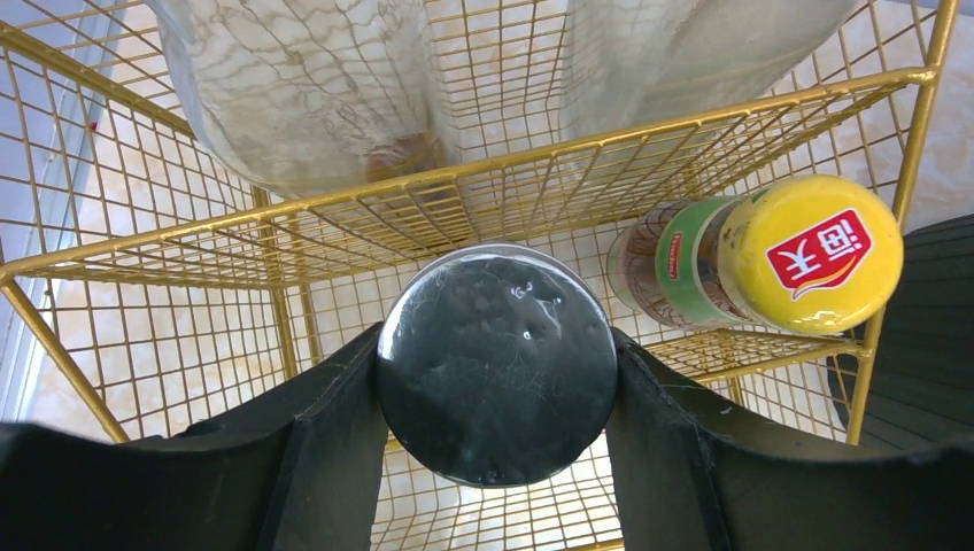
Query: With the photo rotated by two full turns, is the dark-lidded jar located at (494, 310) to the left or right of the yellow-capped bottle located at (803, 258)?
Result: left
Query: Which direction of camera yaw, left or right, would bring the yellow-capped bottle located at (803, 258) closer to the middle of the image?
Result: right
